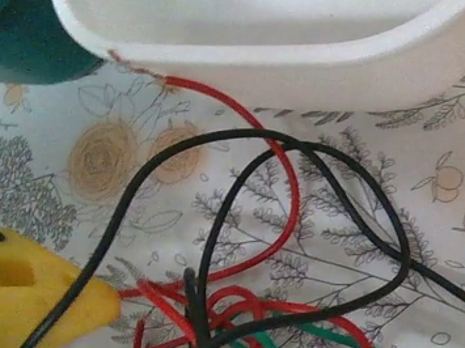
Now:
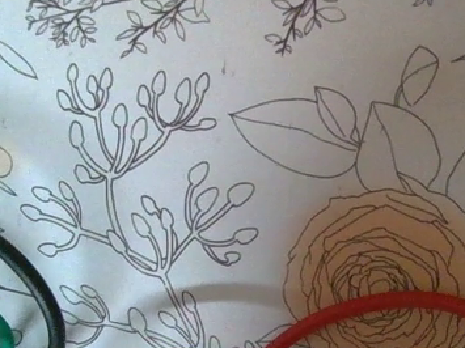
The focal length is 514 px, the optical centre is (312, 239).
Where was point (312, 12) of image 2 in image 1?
out of view
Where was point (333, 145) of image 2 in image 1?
out of view
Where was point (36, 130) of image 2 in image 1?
out of view
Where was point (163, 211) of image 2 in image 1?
out of view
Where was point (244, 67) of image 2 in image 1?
out of view
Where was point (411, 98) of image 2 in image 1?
out of view
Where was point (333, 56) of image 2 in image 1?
out of view
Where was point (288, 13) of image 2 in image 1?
out of view
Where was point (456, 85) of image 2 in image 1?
out of view
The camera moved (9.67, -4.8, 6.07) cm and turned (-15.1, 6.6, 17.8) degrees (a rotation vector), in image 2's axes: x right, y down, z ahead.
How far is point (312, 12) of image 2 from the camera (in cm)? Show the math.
In image 1: out of view, so can't triangulate
Depth by eye ≈ 9.3 cm
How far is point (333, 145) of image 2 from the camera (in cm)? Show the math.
In image 1: out of view, so can't triangulate
Depth by eye ≈ 9.6 cm
